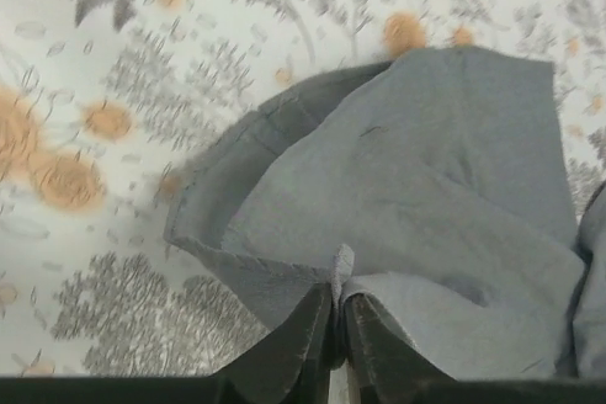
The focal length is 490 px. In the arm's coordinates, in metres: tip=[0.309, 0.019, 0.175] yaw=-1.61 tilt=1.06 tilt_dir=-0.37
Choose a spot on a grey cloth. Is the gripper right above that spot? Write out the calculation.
Grey cloth: pixel (423, 164)
Going straight down, the gripper lands at: (208, 290)
Error right in the image ≈ 0.143 m
Error up in the image ≈ 0.089 m
Image right, in the arm's axes = (cos(yaw), sin(yaw)) = (cos(-1.61), sin(-1.61)) = (-0.039, -0.999)
Image up, in the arm's axes = (-sin(yaw), cos(yaw)) = (0.999, -0.039)
Move = error right · image right + error up · image up = 0.143 · (-0.039, -0.999) + 0.089 · (0.999, -0.039) = (0.083, -0.146) m
New position = tip + move = (0.309, 0.019) + (0.083, -0.146) = (0.392, -0.127) m
Length of the move = √(0.083² + (-0.146)²) = 0.168 m
Lined up (within 0.02 m)? 0.168 ≥ 0.02, so no
